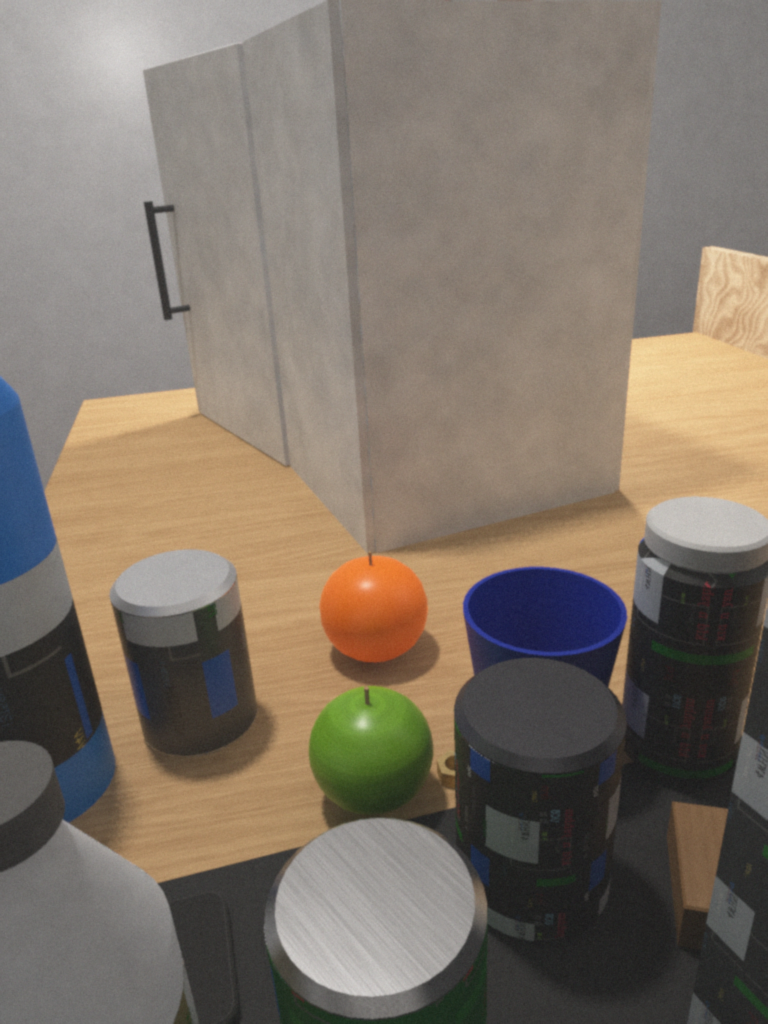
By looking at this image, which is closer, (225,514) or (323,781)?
(323,781)

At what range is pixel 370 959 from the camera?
240mm

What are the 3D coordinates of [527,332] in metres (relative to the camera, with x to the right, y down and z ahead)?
(0.124, -0.156, 0.678)

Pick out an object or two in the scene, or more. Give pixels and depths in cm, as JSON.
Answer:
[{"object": "jar", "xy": [694, 636], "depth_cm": 39.0}]

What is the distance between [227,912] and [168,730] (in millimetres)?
126

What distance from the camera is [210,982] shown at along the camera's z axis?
1.119ft

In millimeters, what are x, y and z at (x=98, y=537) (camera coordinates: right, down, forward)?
(-278, 25, 762)

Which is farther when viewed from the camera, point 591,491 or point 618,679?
point 591,491

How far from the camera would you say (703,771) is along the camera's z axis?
426mm

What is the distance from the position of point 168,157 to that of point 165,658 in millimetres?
704

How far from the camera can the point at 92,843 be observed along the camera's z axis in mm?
207

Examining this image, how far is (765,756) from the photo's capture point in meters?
0.23

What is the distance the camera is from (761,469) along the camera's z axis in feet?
2.70

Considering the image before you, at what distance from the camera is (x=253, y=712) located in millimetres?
501

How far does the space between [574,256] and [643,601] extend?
0.37 meters

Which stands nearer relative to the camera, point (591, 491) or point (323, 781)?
point (323, 781)

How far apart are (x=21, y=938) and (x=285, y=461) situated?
72.9 centimetres

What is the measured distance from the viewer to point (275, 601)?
639mm
